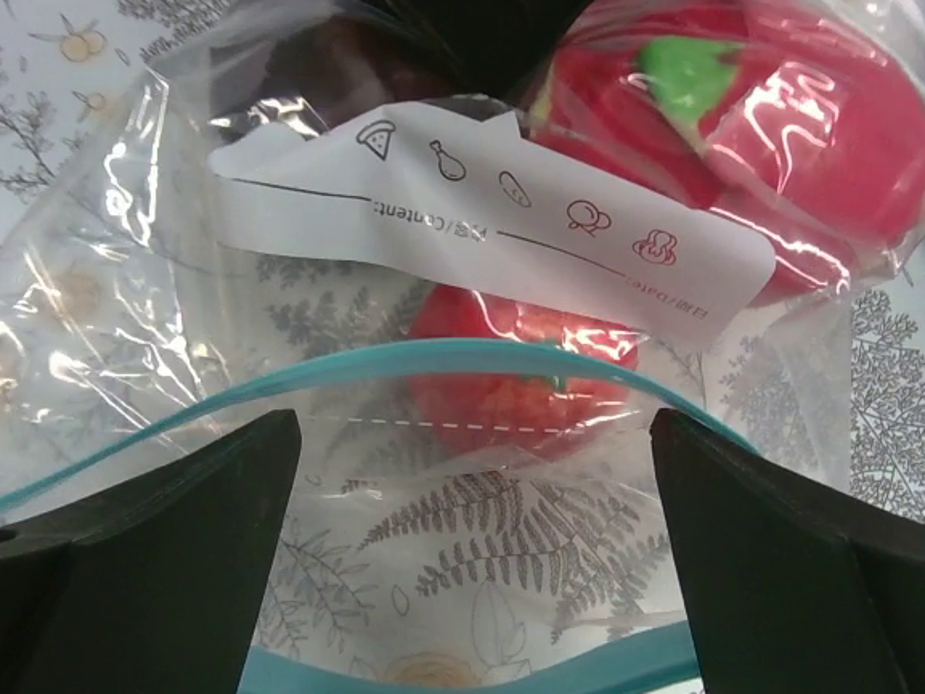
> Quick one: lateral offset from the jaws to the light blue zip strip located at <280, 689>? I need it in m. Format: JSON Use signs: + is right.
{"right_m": -0.055}
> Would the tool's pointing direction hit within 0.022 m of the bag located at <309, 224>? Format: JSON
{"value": false}
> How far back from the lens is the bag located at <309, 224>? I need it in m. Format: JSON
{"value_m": 0.142}
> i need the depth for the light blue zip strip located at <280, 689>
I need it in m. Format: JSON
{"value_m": 0.179}
